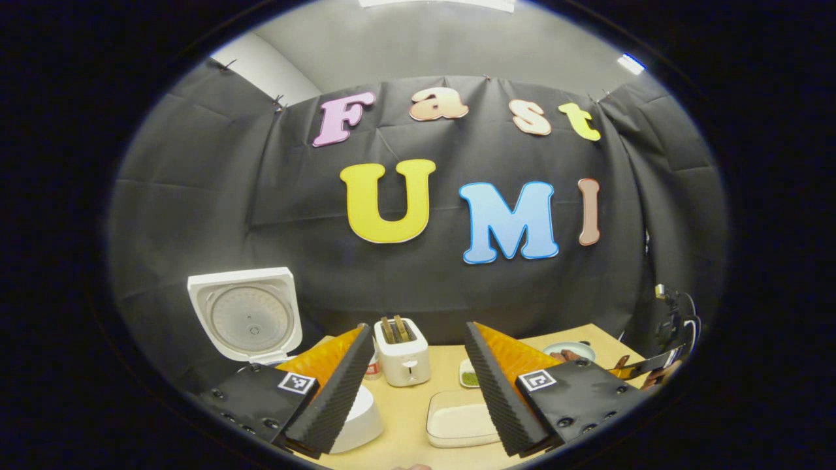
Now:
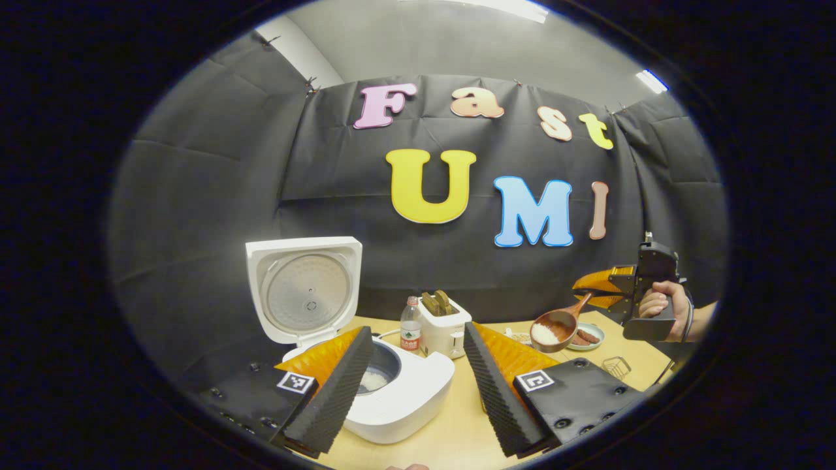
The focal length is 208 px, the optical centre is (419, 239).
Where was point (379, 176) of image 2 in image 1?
[336, 195]
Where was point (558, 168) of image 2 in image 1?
[536, 167]
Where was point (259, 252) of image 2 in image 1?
[195, 285]
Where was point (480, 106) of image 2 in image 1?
[441, 107]
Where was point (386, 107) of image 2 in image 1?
[344, 120]
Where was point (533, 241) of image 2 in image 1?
[509, 255]
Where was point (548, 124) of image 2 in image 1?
[522, 118]
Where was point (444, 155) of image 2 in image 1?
[400, 167]
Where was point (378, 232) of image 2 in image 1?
[339, 255]
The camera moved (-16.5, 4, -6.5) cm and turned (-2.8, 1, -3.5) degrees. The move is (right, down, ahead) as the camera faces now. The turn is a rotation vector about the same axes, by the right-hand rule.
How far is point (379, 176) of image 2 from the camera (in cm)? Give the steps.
Same point in image 1: (336, 195)
Lens distortion: too large to triangulate
Estimated depth ≈ 81.5 cm
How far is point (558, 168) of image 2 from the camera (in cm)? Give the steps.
Same point in image 1: (536, 167)
Lens distortion: too large to triangulate
Estimated depth ≈ 77.3 cm
